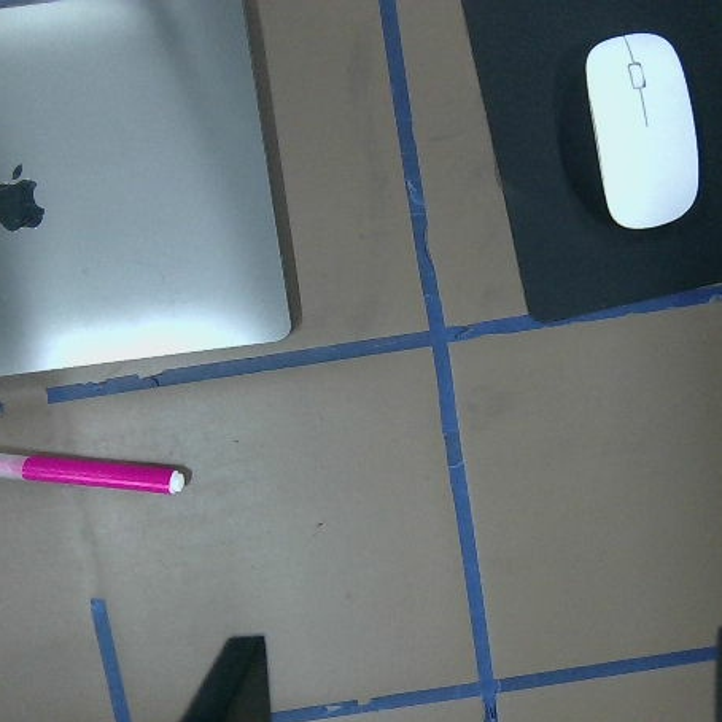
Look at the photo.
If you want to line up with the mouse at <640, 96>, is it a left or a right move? From what I can see, right.
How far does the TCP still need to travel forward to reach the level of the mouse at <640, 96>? The mouse at <640, 96> is 29 cm ahead.
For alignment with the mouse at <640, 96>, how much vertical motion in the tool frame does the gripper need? Approximately 20 cm up.
